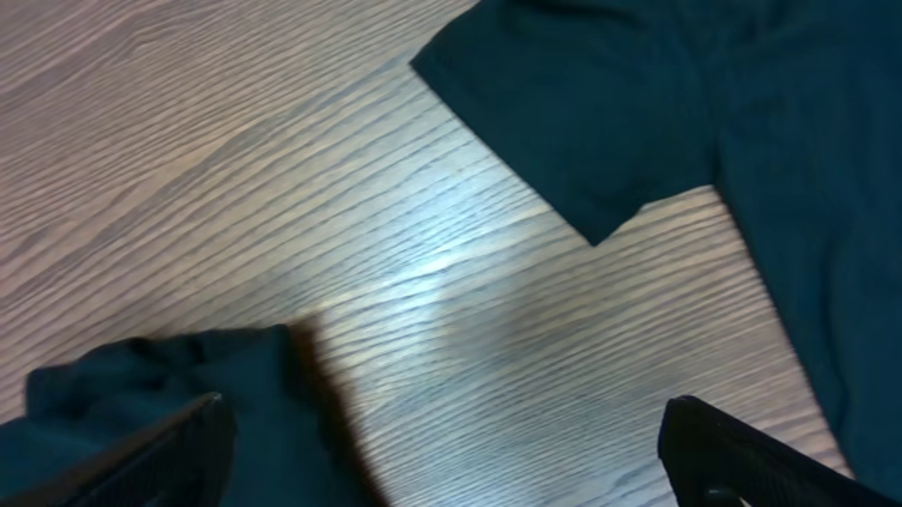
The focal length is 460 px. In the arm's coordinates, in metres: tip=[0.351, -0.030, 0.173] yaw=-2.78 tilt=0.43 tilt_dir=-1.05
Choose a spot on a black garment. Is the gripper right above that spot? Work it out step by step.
Black garment: pixel (640, 99)
Where the gripper would land: (470, 307)
Gap right in the picture ≈ 0.099 m
Gap up in the picture ≈ 0.122 m
Picture right, in the arm's axes = (cos(yaw), sin(yaw)) = (cos(-2.78), sin(-2.78)) = (-0.935, -0.354)
Picture up, in the arm's axes = (-sin(yaw), cos(yaw)) = (0.354, -0.935)
Move = gap right · picture right + gap up · picture up = 0.099 · (-0.935, -0.354) + 0.122 · (0.354, -0.935) = (-0.049, -0.149) m
Goal = tip + move = (0.351, -0.030) + (-0.049, -0.149) = (0.302, -0.179) m
Length of the move = √((-0.049)² + (-0.149)²) = 0.157 m
Lined up (within 0.02 m)? 0.157 ≥ 0.02, so no
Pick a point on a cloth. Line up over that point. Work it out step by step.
Cloth: pixel (95, 399)
Where the gripper would land: (470, 307)
Gap right in the picture ≈ -0.214 m
Gap up in the picture ≈ -0.053 m
Picture right, in the arm's axes = (cos(yaw), sin(yaw)) = (cos(-2.78), sin(-2.78)) = (-0.935, -0.354)
Picture up, in the arm's axes = (-sin(yaw), cos(yaw)) = (0.354, -0.935)
Move = gap right · picture right + gap up · picture up = -0.214 · (-0.935, -0.354) + (-0.053) · (0.354, -0.935) = (0.181, 0.125) m
Goal = tip + move = (0.351, -0.030) + (0.181, 0.125) = (0.532, 0.095) m
Length of the move = √(0.181² + 0.125²) = 0.220 m
Lined up to begin with (within 0.02 m)? 0.220 ≥ 0.02, so no
